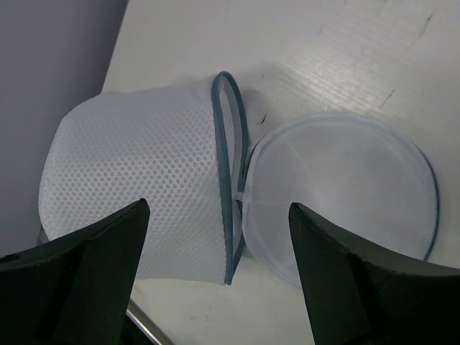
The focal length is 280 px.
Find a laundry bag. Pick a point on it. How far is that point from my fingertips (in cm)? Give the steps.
Where the fingertips would meet: at (217, 207), depth ≈ 14.9 cm
Laundry bag: at (167, 145), depth ≈ 18.5 cm
Ahead = object depth − fingertip depth = 18.5 − 14.9 = 3.6 cm
Right of the fingertips ≈ -3.5 cm
Down from the fingertips ≈ -3.7 cm
Distance = √(ahead² + right² + down²) = √(3.6² + (-3.5)² + (-3.7)²) = 6.2 cm
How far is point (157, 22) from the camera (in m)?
0.315
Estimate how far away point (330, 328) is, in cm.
9.1
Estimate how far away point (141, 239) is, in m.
0.140
